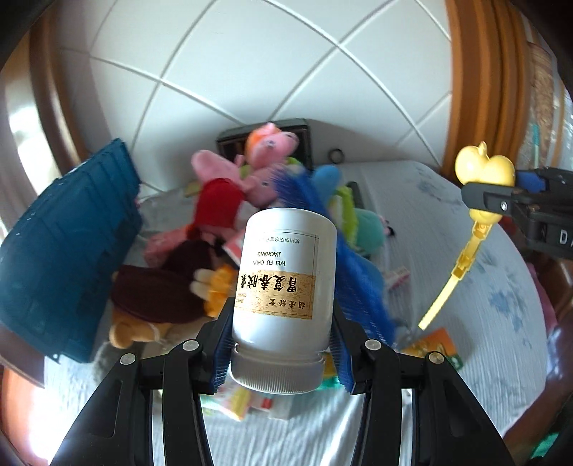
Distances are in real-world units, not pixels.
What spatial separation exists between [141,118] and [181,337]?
76.9 centimetres

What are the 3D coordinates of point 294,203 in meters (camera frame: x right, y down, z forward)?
(0.017, -0.062, 0.331)

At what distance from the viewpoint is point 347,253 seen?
0.930ft

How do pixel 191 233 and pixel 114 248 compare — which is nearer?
pixel 191 233

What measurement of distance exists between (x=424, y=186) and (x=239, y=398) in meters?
0.738

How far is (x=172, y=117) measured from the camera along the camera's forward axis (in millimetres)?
617

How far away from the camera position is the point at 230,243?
0.283m

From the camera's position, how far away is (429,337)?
27.1 cm

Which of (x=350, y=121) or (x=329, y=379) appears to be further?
(x=350, y=121)

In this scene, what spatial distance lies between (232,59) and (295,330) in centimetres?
76.7

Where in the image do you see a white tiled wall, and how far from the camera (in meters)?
(251, 65), 0.523 meters

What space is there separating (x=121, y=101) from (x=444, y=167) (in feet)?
4.260

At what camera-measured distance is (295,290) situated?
0.087m

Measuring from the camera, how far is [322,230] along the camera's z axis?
9.8 cm

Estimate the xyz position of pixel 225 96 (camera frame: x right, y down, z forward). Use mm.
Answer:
(-191, -490, 593)

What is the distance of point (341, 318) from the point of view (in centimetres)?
9.6

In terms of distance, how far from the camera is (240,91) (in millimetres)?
586

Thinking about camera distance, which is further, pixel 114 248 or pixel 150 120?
pixel 150 120
